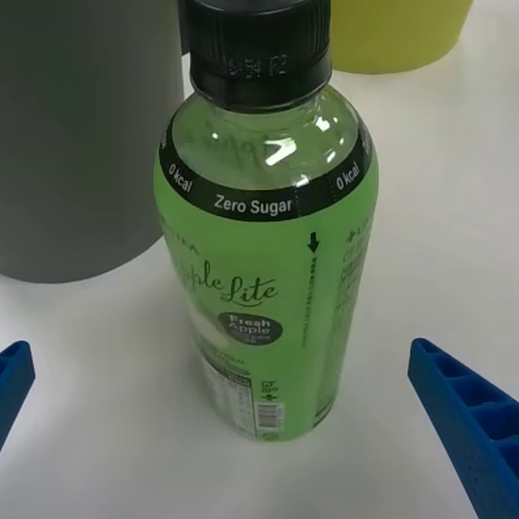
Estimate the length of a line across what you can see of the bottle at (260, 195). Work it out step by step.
Actual size ≈ 5.7 cm
Endpoints: (156, 195), (375, 195)
Apparent size = 375 - 156 = 219 px
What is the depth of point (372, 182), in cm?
13.2
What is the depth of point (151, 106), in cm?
25.7
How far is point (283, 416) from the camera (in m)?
0.209
